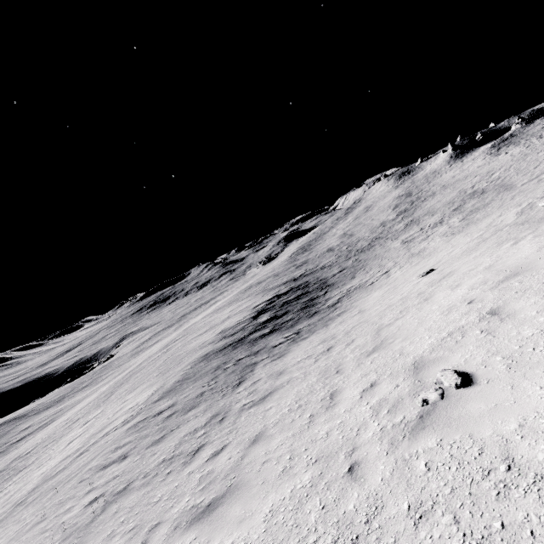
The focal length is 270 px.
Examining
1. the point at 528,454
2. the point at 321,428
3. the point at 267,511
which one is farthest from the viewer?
the point at 321,428

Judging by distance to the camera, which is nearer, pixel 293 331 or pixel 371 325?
pixel 371 325

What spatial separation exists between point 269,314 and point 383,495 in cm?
2137

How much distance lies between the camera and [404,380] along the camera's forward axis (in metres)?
5.65

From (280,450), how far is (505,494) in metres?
3.98

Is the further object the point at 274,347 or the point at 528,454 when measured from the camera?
the point at 274,347

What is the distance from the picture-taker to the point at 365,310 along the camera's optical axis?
14250mm

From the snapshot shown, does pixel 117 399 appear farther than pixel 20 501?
Yes

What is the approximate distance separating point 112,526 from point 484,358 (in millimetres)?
8333

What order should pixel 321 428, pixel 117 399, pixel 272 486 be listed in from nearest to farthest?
pixel 272 486 < pixel 321 428 < pixel 117 399

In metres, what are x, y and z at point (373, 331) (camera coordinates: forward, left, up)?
(10.14, -3.79, -2.20)

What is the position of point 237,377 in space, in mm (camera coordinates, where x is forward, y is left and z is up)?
(12781, 1618, -4973)

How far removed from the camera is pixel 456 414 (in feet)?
12.9

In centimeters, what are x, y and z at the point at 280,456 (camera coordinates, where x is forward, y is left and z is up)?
(545, -18, -369)

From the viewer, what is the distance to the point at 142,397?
17.4 meters

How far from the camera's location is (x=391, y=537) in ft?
9.41

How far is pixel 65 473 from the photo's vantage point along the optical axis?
12008 mm

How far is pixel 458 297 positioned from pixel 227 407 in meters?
8.55

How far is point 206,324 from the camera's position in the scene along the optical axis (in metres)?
34.9

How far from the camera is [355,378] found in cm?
712

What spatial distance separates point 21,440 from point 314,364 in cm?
4765

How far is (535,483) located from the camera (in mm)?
2555

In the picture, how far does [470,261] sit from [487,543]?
11892mm
